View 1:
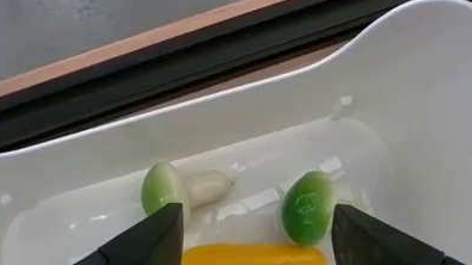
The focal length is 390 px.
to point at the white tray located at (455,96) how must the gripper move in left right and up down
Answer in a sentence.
To face the white tray located at (455,96) head-on, the hand should translate 6.4 cm right and 3.3 cm up.

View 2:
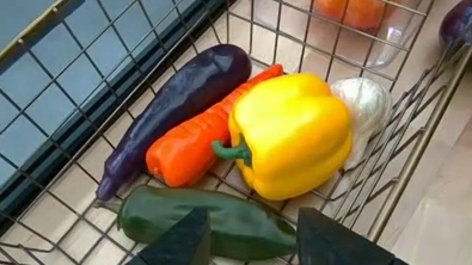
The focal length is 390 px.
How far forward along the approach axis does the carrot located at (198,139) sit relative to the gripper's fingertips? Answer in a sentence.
The remaining forward travel before the fingers are even with the carrot located at (198,139) is 17.0 cm.

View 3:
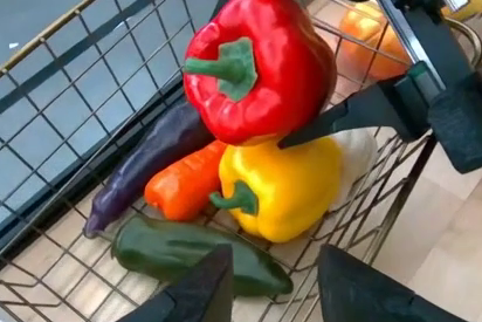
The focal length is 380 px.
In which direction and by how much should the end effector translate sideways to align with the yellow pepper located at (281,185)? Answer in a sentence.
The horizontal offset in the image from the tool tip to the yellow pepper located at (281,185) is 1.7 cm right.

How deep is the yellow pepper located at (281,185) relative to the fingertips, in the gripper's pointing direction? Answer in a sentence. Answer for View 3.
The forward distance from the fingertips along the gripper's pointing direction to the yellow pepper located at (281,185) is 12.7 cm.

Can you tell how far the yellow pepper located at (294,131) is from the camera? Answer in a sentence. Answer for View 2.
As far as I can tell, the yellow pepper located at (294,131) is 23.6 cm from the camera.

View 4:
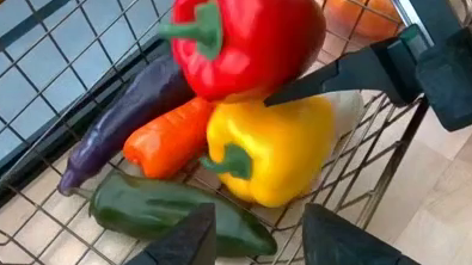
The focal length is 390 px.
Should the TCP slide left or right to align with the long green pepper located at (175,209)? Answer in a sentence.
Aligning the TCP with the long green pepper located at (175,209) requires a shift to the left.

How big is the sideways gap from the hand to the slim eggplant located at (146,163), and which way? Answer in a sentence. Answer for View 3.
With respect to the gripper tips, the lateral displacement of the slim eggplant located at (146,163) is 8.0 cm left.

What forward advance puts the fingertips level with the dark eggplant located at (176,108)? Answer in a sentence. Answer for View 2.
Ignoring sideways offset, the dark eggplant located at (176,108) is ahead of the fingertips along the gripper's axis by 19.4 cm.

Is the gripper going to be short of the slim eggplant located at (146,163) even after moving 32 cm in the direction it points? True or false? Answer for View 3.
false

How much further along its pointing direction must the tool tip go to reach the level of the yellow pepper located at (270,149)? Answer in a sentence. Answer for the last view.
Depth-wise, along the approach, the yellow pepper located at (270,149) lies in front of the fingers by 12.4 cm.

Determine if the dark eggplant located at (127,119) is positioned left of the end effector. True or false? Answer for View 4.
true

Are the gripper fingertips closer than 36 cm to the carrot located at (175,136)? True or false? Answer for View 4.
true

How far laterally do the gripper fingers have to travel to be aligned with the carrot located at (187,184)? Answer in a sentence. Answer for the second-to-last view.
With respect to the gripper tips, the lateral displacement of the carrot located at (187,184) is 4.6 cm left.

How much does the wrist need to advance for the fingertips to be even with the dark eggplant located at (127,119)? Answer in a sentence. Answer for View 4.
Moving straight along its axis, the tool tip reaches the level of the dark eggplant located at (127,119) after 18.3 cm.

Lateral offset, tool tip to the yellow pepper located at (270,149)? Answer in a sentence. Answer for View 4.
The horizontal offset in the image from the tool tip to the yellow pepper located at (270,149) is 2.0 cm right.

